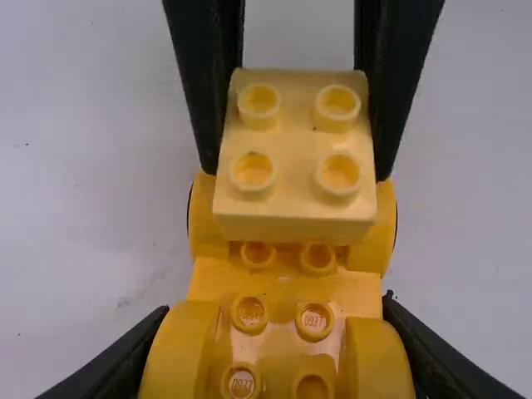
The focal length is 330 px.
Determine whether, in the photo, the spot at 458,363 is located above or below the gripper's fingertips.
below

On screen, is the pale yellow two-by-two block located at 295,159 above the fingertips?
yes

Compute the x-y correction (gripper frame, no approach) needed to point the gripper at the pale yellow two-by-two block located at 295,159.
0.4 cm right, then 5.1 cm up

